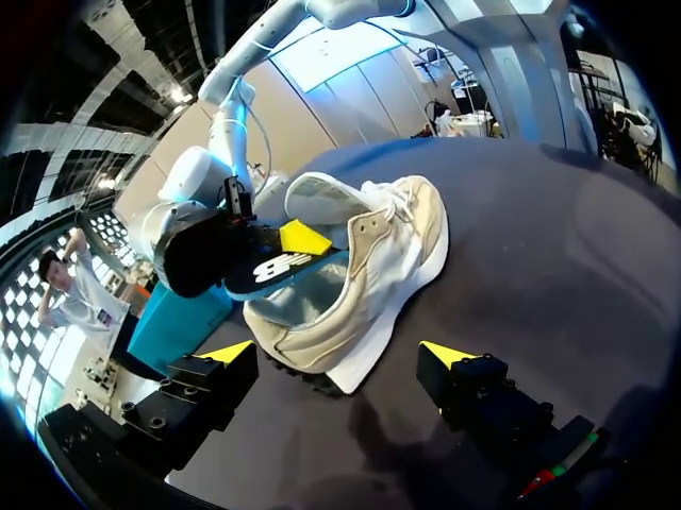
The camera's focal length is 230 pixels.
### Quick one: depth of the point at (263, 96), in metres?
1.641 m

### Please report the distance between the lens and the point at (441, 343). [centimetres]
17.8 cm

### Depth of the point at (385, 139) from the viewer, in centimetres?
229.8 cm

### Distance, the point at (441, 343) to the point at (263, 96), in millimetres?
2349 mm

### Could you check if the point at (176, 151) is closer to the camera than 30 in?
No

